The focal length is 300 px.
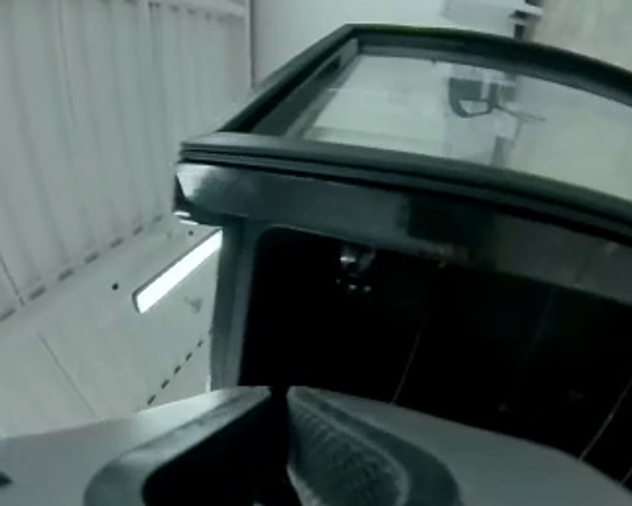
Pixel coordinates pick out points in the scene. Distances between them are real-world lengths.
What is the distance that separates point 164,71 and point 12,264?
72.04 inches

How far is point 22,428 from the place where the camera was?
1334 mm

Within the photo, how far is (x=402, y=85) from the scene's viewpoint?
24.6 cm

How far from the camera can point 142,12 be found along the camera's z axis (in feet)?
5.21

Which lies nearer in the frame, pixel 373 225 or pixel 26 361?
pixel 373 225

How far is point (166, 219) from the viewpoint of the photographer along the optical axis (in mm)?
2414

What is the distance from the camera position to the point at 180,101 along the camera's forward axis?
2248 millimetres

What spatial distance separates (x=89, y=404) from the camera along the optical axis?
6.390ft

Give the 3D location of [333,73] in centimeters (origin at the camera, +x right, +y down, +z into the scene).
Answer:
(2.1, -17.6, 26.8)

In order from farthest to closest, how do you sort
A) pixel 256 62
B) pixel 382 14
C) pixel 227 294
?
pixel 256 62 → pixel 382 14 → pixel 227 294

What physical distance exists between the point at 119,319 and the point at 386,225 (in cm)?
270.2

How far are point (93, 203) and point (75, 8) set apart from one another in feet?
4.28

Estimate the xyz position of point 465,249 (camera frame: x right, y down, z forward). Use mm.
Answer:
(65, -1, 124)

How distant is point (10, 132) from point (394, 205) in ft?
6.56

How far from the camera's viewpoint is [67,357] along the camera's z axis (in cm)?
170.6

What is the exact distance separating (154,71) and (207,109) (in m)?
0.76

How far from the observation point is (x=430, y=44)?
1.051 feet

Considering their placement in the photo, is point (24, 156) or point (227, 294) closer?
point (227, 294)

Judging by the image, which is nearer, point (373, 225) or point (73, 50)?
point (373, 225)

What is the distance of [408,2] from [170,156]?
2551 millimetres

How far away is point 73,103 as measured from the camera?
1.36 m

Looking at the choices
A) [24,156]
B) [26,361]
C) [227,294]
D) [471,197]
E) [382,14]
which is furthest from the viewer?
[382,14]

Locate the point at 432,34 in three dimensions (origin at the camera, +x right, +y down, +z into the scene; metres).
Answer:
(0.157, -0.276, 0.323)
